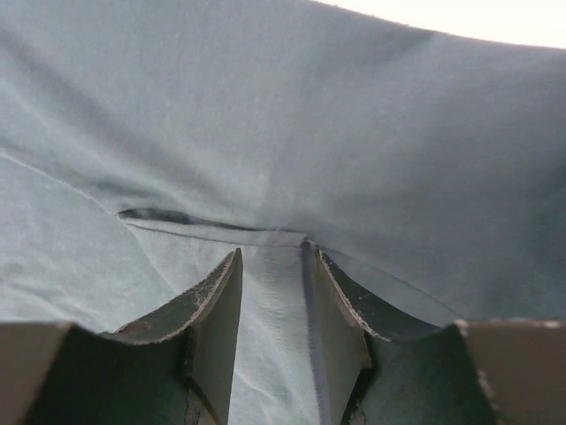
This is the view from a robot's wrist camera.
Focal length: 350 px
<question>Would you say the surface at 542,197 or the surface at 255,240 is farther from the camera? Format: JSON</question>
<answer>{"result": "surface at 255,240"}</answer>
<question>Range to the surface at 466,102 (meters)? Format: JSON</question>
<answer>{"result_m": 0.142}</answer>
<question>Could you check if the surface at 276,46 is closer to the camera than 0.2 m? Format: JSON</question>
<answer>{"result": true}</answer>
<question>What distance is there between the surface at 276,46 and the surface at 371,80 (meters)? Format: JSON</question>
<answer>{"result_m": 0.047}</answer>
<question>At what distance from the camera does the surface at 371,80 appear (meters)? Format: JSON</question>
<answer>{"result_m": 0.151}</answer>
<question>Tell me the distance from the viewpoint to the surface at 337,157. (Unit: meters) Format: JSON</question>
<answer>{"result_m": 0.162}</answer>
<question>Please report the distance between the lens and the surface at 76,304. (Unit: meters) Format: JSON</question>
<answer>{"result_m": 0.235}</answer>
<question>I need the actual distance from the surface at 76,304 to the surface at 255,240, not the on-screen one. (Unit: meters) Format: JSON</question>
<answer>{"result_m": 0.148}</answer>
